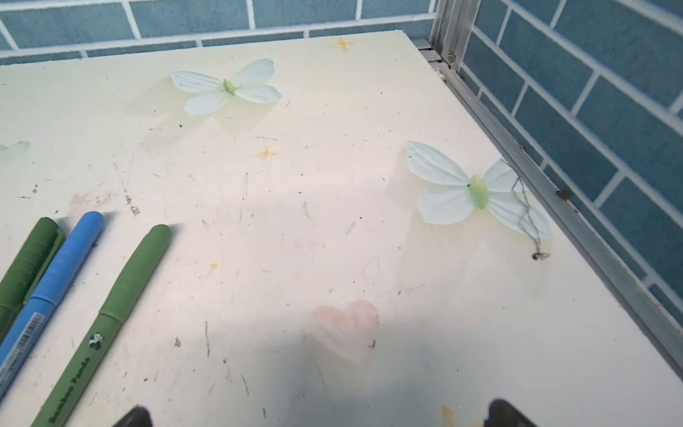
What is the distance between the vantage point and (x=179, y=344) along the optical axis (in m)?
0.17

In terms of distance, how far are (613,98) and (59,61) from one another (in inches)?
20.38

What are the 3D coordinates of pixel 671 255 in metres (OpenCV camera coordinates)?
(0.229, 0.028, 0.256)

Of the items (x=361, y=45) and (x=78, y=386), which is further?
(x=361, y=45)

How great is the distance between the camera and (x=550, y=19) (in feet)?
1.09

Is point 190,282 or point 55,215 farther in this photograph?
point 55,215

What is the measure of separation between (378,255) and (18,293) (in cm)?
20.6

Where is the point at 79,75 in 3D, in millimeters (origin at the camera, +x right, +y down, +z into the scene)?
(-268, -131, 328)

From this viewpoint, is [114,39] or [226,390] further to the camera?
[114,39]

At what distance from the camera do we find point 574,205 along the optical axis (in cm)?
32.3

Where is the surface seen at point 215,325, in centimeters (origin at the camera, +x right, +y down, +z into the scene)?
(-6.8, 5.7, 17.5)

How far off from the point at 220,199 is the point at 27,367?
0.13 meters

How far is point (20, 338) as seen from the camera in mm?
153

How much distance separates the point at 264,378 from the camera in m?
0.16

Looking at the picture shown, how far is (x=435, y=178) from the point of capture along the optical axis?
26.2 cm

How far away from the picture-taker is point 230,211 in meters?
0.23

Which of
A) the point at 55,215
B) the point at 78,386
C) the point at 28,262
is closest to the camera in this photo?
the point at 78,386

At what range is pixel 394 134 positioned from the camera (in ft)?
0.97

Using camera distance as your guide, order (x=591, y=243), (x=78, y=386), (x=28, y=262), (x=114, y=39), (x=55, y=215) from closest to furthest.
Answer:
(x=78, y=386), (x=28, y=262), (x=55, y=215), (x=591, y=243), (x=114, y=39)

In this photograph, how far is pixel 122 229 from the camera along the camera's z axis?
210 millimetres

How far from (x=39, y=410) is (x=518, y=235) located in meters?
0.28

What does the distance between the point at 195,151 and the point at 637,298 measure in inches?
12.86

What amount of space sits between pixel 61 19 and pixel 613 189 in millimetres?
534
